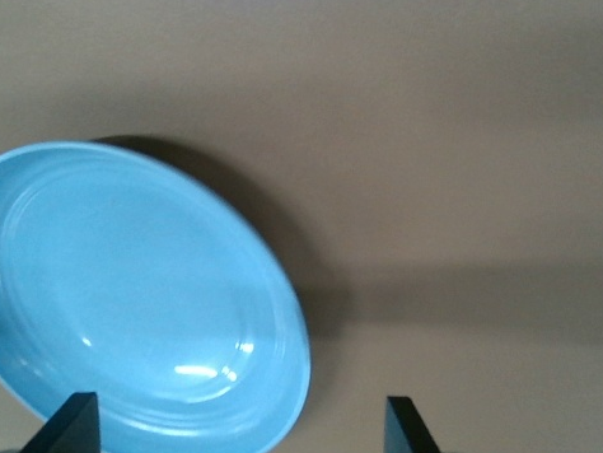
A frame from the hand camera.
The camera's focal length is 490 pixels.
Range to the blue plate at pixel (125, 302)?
25.7 centimetres, roughly.
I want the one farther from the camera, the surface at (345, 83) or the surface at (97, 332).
Looks like the surface at (97, 332).
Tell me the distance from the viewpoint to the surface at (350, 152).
It's about 20.2 centimetres away.
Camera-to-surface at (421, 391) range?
Looks like 24.6 centimetres.
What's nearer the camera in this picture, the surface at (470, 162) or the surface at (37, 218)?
The surface at (470, 162) sits closer.
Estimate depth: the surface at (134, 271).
It's roughly 24.6 centimetres from the lens.
